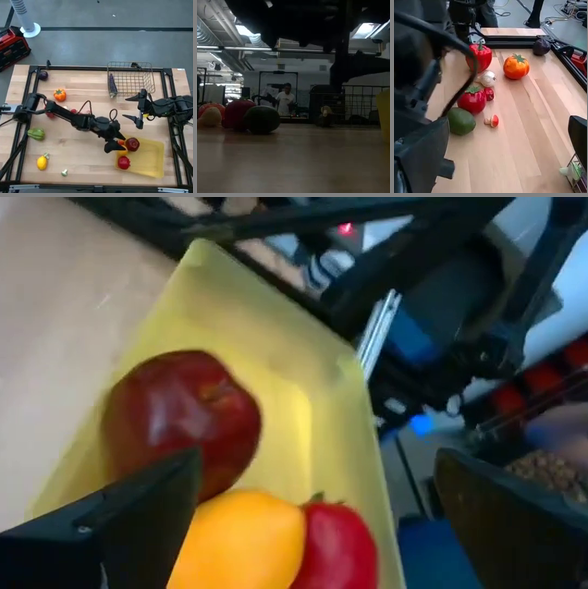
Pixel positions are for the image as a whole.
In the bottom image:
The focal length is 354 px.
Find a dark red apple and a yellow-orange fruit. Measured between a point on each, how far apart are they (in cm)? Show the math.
Dark red apple: pixel (182, 420), depth: about 14.9 cm
Yellow-orange fruit: pixel (248, 540), depth: about 15.0 cm
Offset in the image plane: about 5.9 cm
Depth offset = 15.0 - 14.9 = 0.1 cm
Straight-line distance = sqrt(offset in the image plane^2 + depth offset^2) = sqrt(5.9^2 + 0.1^2) = 5.9 cm
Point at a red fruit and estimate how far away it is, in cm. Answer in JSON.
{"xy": [339, 546], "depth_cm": 17.9}
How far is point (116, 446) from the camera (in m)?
0.154
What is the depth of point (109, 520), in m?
0.061
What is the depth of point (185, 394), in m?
0.154
